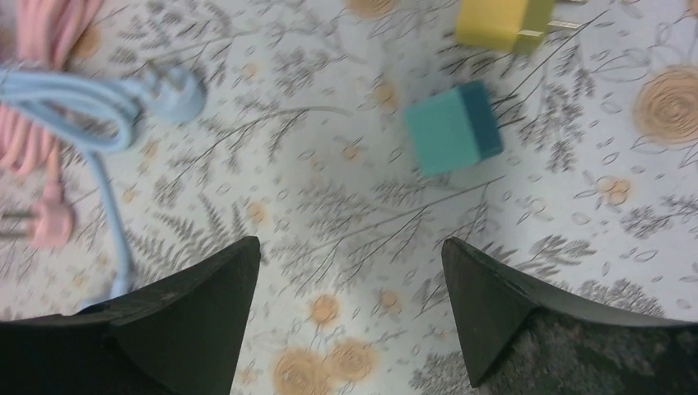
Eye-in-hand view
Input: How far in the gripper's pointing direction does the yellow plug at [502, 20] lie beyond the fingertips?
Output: 10.2 cm.
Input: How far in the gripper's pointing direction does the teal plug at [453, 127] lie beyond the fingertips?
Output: 6.8 cm.
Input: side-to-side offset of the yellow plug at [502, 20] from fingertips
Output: Right 7.6 cm.
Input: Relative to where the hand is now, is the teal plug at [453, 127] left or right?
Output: Right.
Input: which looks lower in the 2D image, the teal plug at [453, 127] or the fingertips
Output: The fingertips.
